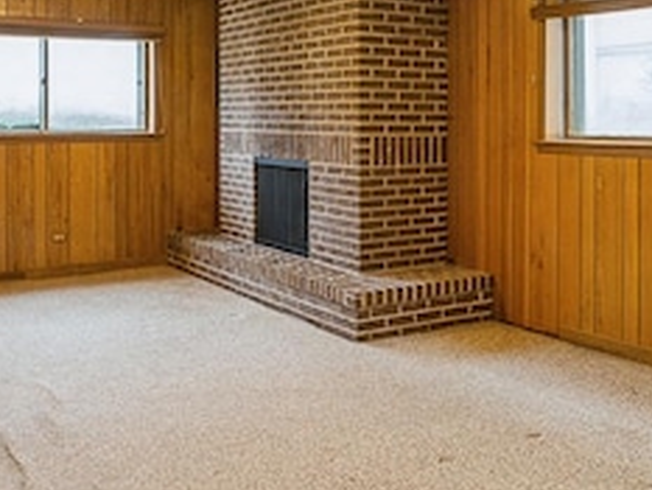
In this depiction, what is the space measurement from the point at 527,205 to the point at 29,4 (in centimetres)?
399

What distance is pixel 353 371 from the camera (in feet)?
14.2

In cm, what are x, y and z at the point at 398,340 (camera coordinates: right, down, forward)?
(40, 49, 492)

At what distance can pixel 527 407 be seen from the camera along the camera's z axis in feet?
12.4

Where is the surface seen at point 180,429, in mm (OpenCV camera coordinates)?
(-539, 682, 3605)

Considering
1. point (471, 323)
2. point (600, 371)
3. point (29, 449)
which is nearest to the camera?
point (29, 449)

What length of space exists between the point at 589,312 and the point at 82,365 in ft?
8.32

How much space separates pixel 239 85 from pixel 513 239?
2.71 m

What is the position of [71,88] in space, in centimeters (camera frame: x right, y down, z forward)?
(-193, -122, 699)

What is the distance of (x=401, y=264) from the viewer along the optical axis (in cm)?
550

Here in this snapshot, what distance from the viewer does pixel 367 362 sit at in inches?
176

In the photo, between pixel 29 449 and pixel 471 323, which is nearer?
pixel 29 449

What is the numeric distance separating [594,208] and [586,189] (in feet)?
0.37

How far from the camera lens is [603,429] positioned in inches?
138

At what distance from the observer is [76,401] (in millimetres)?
3964

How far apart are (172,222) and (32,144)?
125 cm

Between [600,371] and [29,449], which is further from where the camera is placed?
[600,371]

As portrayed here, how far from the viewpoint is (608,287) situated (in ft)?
15.0

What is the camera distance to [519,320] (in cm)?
517

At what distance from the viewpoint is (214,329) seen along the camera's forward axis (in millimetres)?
5203

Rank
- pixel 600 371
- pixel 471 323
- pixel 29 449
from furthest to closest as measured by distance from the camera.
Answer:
pixel 471 323 > pixel 600 371 > pixel 29 449

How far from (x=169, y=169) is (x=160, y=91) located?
0.63m
